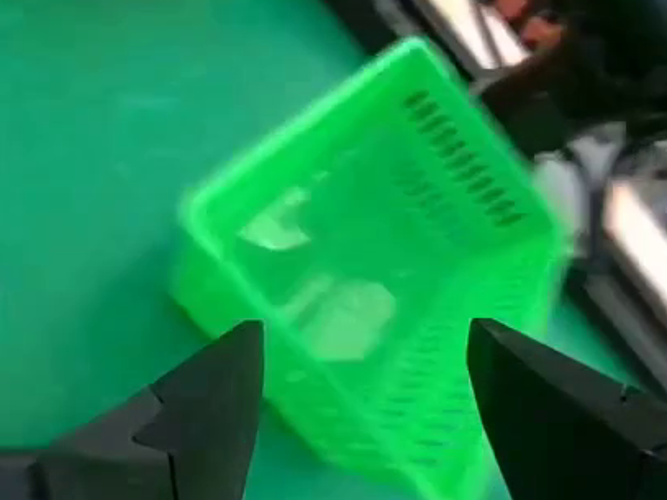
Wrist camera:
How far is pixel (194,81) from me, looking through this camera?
~201 mm

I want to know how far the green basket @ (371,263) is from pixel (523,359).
~140 mm

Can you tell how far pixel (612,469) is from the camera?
~64 mm

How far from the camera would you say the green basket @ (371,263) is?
~224 mm

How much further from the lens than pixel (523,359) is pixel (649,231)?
~285 mm

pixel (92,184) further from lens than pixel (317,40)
no

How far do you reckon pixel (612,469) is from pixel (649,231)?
~359 mm

